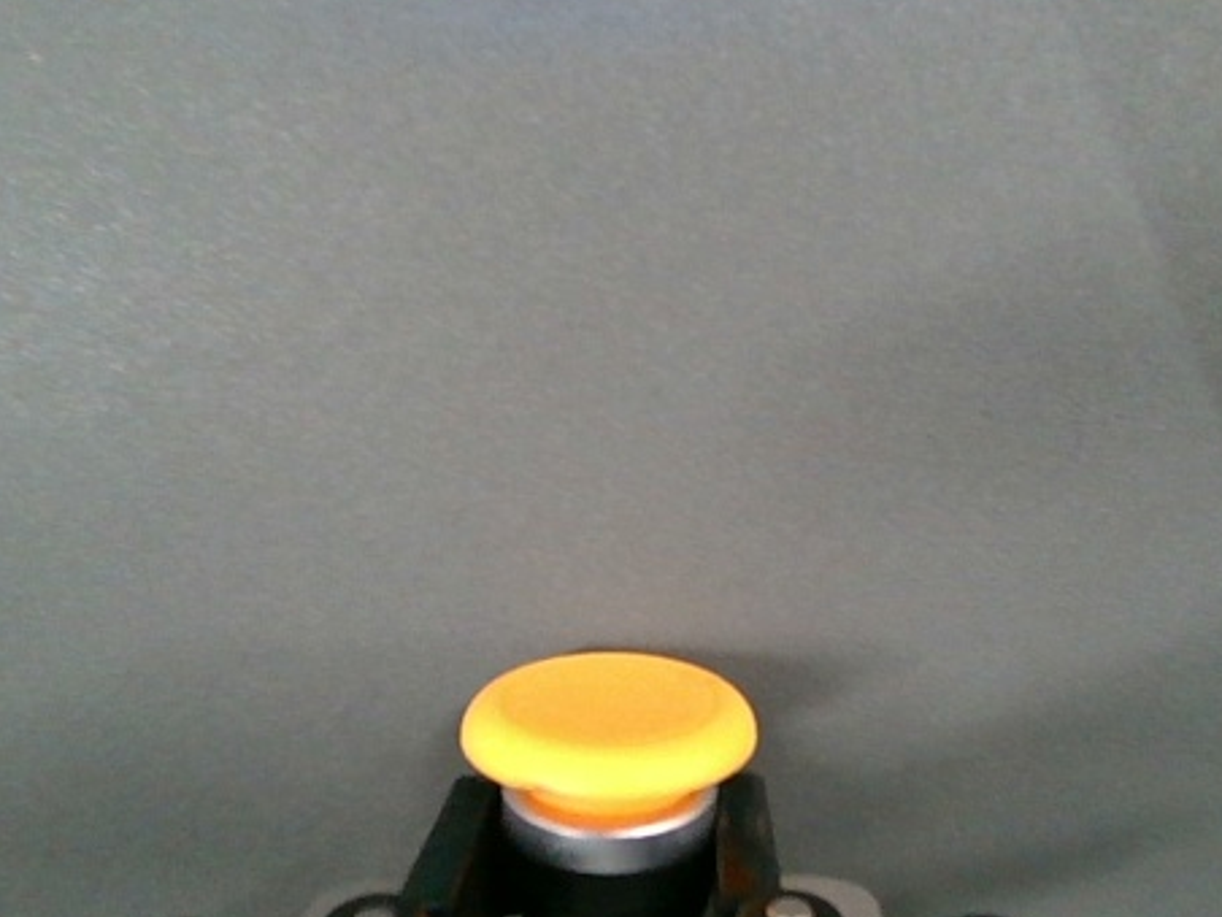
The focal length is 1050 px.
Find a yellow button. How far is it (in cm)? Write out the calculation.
Location: (606, 737)
Endpoints: (460, 739), (755, 739)
Size in pixels = 755 - 460 = 295 px
True size ≈ 4.0 cm
Distance from the camera = focal length * true size / size in pixels = 1050 * 4.0 / 295 = 14.2 cm
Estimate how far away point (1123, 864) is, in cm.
16.8
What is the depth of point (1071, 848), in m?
0.167
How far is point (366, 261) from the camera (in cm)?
15.3
